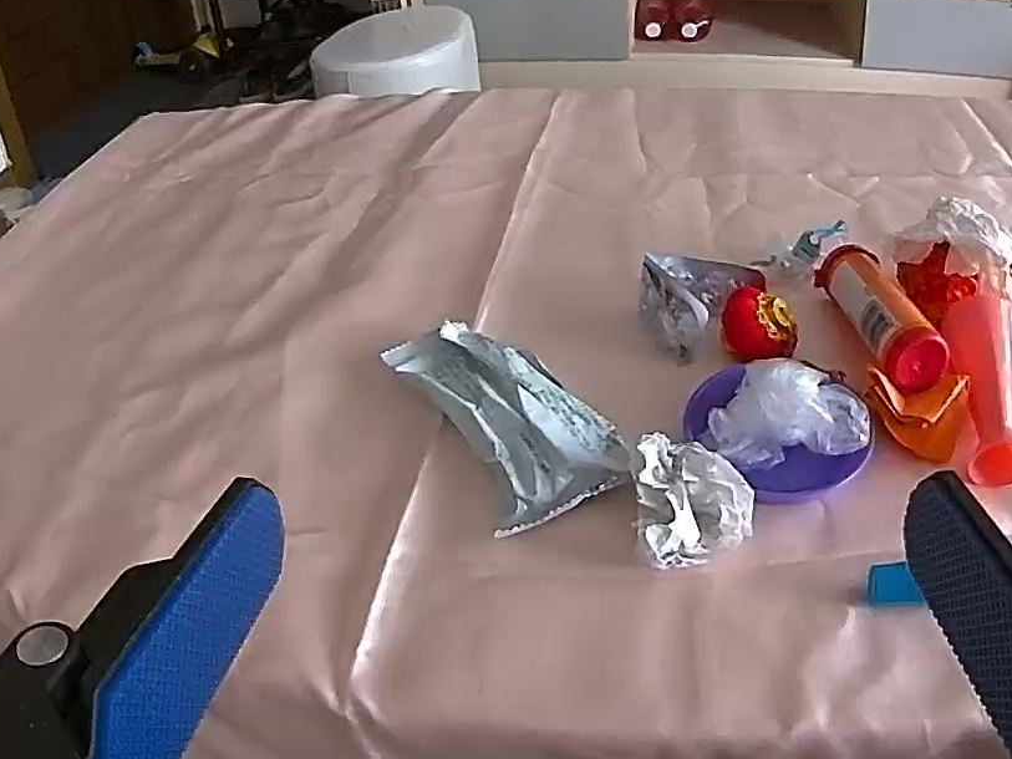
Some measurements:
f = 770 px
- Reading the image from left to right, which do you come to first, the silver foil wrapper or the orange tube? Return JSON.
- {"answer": "the silver foil wrapper"}
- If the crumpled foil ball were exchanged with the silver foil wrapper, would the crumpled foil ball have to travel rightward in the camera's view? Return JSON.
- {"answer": "no"}
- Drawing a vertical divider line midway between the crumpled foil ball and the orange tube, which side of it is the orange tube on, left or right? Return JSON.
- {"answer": "right"}
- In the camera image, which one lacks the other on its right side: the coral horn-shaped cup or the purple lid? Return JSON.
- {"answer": "the coral horn-shaped cup"}
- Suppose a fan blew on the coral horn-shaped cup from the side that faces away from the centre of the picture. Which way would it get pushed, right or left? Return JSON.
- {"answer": "left"}
